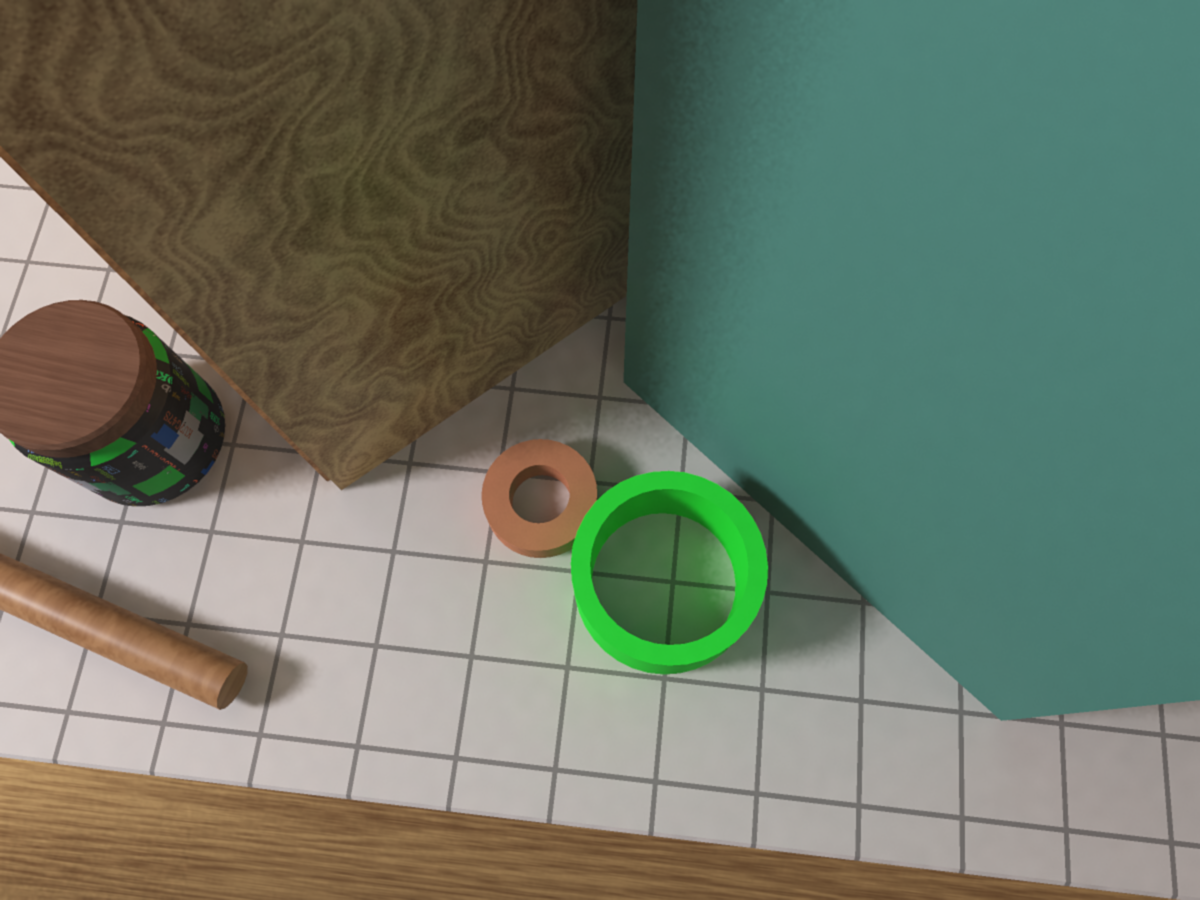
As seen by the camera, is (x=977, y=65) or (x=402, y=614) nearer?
(x=977, y=65)

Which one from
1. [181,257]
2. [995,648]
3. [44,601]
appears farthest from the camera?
[44,601]

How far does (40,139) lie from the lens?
9.04 inches

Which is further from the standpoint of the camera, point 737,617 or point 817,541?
point 817,541

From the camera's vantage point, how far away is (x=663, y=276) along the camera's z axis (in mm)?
385

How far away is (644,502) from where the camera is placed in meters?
0.477

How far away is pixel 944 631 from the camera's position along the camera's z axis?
1.436 feet

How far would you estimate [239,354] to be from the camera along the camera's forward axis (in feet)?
1.154

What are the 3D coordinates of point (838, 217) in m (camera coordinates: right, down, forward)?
(0.068, -0.067, 0.267)

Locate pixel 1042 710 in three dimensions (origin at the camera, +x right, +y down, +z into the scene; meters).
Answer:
(0.199, 0.117, 0.418)

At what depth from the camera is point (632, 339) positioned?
0.467 m

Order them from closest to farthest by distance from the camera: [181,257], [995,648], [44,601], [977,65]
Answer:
[977,65]
[181,257]
[995,648]
[44,601]

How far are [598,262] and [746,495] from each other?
14.8cm

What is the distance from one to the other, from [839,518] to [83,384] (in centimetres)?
35.6

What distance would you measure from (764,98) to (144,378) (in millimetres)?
320

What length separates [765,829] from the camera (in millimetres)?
453

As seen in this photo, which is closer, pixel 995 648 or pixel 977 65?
pixel 977 65

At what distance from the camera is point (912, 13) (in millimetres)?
196

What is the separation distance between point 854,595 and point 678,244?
0.230 m

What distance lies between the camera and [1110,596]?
1.002ft

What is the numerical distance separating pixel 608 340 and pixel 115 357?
254 mm

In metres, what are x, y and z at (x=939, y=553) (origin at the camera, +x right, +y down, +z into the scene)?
(0.139, 0.042, 0.380)

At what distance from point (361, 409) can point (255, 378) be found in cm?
8.2
